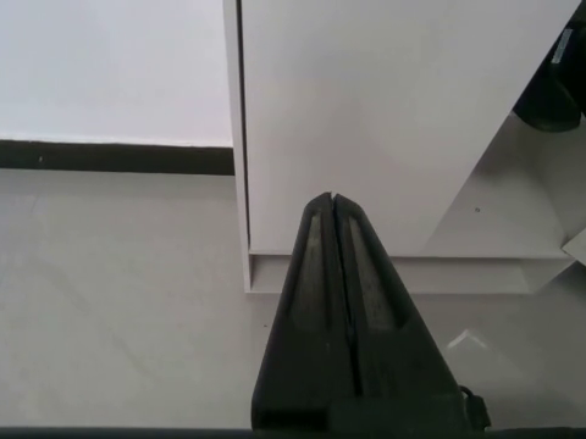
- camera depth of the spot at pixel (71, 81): 48.7 cm
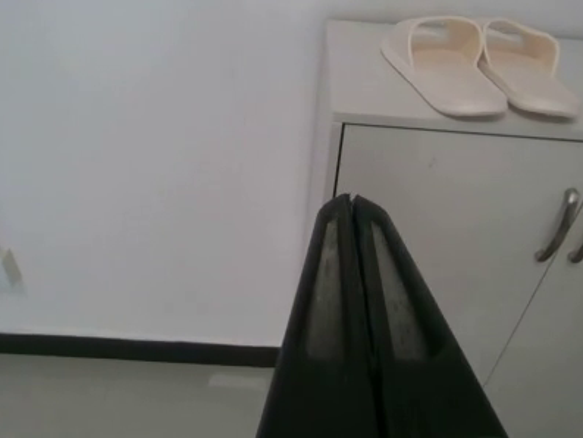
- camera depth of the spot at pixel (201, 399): 78.7 cm
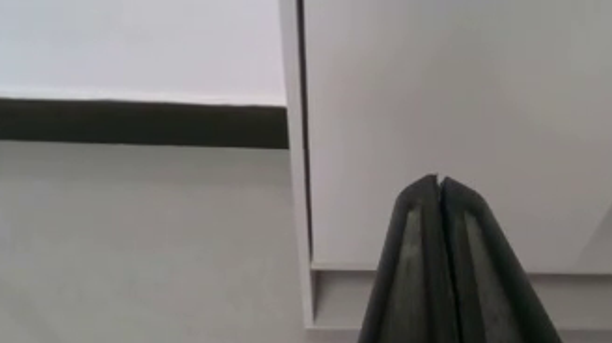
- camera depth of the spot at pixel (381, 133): 32.4 cm
